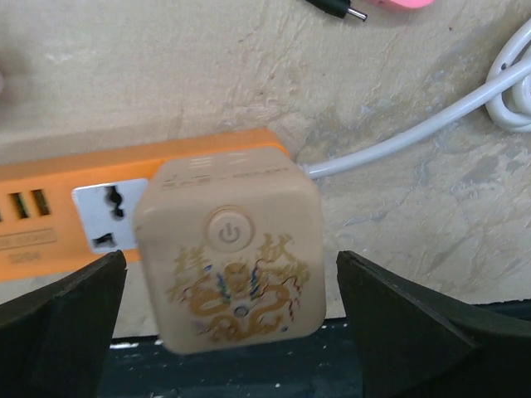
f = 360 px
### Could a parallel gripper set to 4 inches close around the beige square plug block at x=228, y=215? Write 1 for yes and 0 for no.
1

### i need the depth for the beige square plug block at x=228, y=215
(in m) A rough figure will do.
0.10 metres

